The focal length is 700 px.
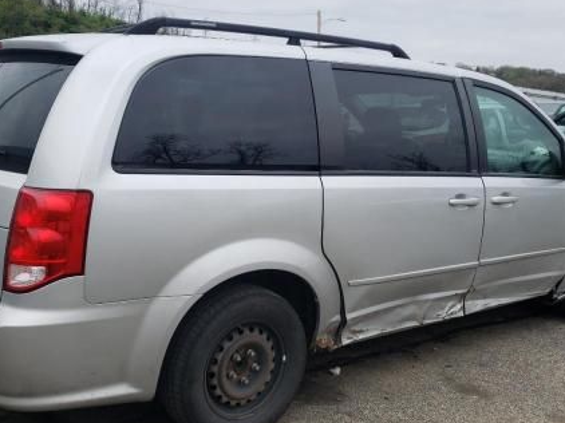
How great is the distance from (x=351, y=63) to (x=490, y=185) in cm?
117

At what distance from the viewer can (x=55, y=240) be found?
2.51m

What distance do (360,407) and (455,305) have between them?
97cm

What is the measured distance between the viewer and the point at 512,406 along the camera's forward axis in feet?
11.9

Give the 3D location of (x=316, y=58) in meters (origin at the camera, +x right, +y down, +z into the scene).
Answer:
(0.17, -0.74, 3.42)

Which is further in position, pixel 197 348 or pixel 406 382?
pixel 406 382

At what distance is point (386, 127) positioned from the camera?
143 inches

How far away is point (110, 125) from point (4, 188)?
0.47m

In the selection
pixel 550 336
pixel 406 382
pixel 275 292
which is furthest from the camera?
pixel 550 336

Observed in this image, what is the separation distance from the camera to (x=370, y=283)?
11.5 ft

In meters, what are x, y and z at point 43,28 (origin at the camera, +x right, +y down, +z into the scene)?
(-11.61, -8.86, 34.15)

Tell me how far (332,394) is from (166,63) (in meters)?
1.92

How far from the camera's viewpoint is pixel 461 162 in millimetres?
3979

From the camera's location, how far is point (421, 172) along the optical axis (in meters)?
3.74

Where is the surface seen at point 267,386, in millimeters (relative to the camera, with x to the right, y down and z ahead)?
(-72, 815, 3220)

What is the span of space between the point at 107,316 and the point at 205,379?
579mm

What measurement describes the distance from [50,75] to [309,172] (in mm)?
1200

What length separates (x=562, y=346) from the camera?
4.62m

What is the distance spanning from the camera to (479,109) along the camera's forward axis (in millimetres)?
4176

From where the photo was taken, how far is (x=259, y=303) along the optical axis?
3.04 meters

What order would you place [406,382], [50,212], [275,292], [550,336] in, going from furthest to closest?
[550,336], [406,382], [275,292], [50,212]

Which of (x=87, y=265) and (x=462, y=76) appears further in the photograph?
(x=462, y=76)

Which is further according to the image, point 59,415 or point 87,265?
point 59,415
